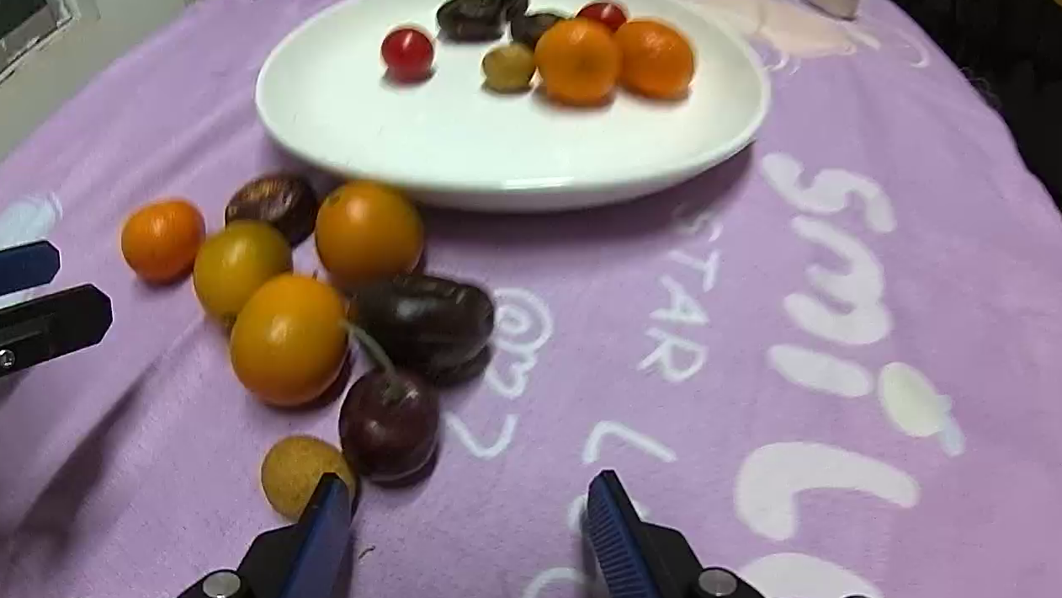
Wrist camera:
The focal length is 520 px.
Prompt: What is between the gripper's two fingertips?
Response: Nothing, just the purple cloth beyond them.

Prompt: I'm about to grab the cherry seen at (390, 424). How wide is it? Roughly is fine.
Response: about 3cm

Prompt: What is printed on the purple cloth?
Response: It has white lettering, including the word "STAR".

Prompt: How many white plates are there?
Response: There is one white plate.

